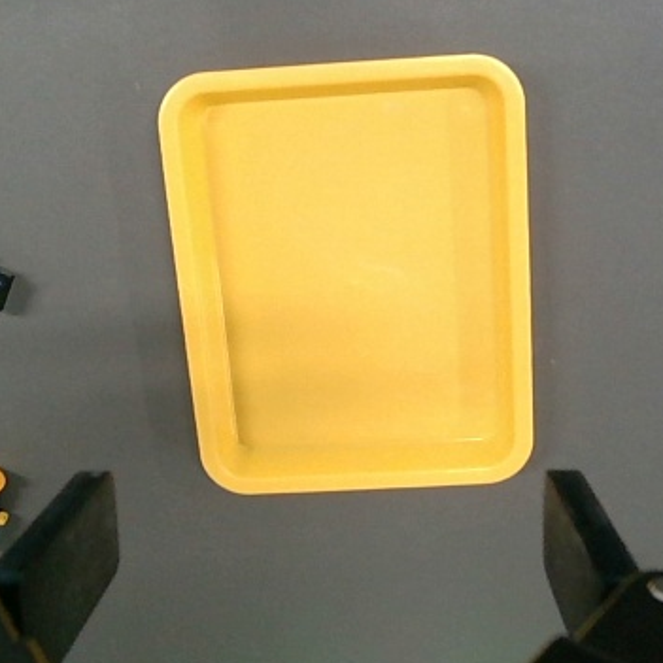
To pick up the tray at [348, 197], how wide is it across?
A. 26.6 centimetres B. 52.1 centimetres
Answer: A
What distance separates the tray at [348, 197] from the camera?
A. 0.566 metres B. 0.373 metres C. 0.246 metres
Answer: A
